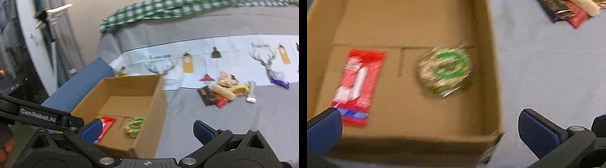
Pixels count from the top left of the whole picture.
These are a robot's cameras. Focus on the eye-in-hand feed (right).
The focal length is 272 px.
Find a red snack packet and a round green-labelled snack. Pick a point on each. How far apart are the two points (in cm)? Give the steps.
Red snack packet: at (361, 86), depth ≈ 42.0 cm
Round green-labelled snack: at (445, 69), depth ≈ 41.3 cm
Gap in the image plane ≈ 13.6 cm
Depth gap = 42.0 - 41.3 = 0.7 cm
Straight-line distance = √(gap in the image plane² + depth gap²) = √(13.6² + 0.7²) = 13.6 cm
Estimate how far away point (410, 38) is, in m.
0.49
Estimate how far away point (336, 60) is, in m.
0.46
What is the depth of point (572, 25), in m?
0.53
